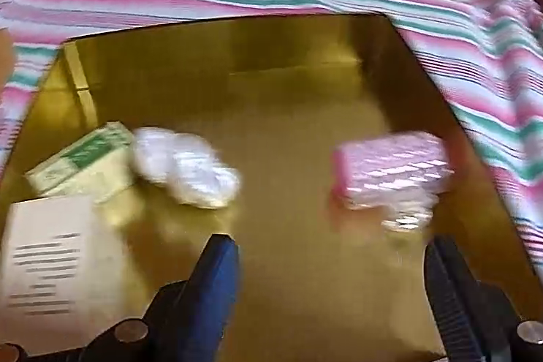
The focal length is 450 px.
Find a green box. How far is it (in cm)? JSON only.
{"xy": [85, 162], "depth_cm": 24.2}
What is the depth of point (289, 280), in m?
0.233
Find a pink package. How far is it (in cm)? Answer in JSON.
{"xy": [392, 170], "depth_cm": 25.9}
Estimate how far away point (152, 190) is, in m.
0.269
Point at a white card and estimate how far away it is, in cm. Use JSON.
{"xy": [49, 272], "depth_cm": 16.2}
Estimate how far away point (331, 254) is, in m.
0.248
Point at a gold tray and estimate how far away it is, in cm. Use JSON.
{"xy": [312, 67], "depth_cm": 37.6}
